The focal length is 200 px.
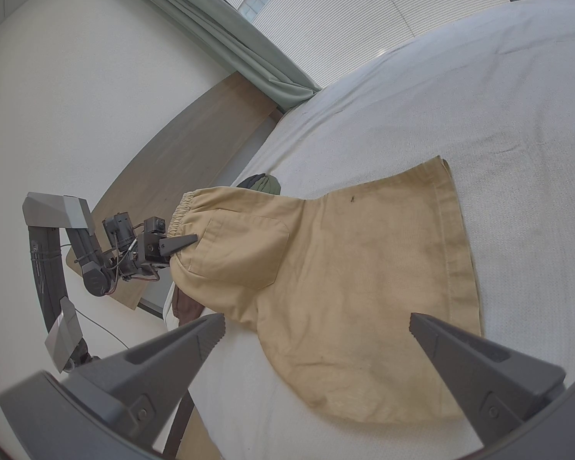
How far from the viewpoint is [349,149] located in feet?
1.232

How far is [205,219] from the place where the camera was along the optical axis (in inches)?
12.70

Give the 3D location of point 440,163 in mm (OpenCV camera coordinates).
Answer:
(164, -72, 170)

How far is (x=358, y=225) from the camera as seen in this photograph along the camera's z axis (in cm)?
24.1

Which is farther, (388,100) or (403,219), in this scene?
(388,100)

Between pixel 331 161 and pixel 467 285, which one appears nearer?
pixel 467 285

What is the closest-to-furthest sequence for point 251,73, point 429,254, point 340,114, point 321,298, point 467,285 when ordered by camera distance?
point 467,285 < point 429,254 < point 321,298 < point 340,114 < point 251,73

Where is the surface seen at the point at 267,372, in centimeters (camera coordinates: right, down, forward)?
(-3.0, 17.8, 22.3)

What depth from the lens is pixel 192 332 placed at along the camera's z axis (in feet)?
0.238

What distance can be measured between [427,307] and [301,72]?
1.339 m

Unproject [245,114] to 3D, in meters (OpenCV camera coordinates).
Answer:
(-0.282, -0.725, 1.155)

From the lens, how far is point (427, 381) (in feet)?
0.343

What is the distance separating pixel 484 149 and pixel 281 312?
325 mm

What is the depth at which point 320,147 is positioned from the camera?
1.606 feet

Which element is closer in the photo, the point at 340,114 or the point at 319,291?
the point at 319,291

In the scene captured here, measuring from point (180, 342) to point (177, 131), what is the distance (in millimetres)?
1166

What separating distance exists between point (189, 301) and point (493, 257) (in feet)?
1.988

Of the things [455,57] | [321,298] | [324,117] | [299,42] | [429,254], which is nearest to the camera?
[429,254]

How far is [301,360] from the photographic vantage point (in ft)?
0.636

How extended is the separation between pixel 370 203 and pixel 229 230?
8.53 inches

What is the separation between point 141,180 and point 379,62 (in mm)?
1210

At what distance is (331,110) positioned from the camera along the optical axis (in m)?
0.619

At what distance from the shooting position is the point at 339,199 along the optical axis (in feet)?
0.950
